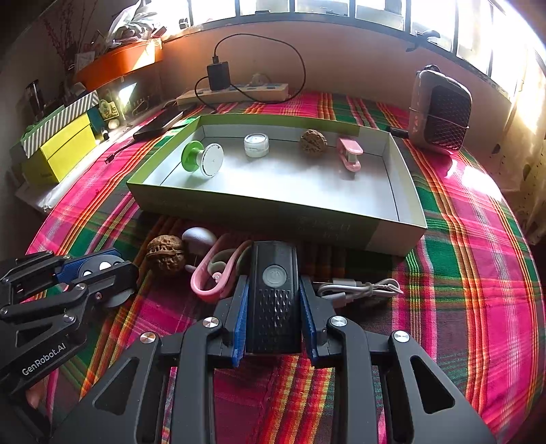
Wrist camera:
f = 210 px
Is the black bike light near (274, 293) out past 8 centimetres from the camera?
yep
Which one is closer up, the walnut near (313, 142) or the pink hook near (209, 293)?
the pink hook
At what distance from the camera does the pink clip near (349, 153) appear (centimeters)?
18.7 centimetres
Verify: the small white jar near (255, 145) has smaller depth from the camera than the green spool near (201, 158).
nope
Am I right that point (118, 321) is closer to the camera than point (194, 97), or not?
yep
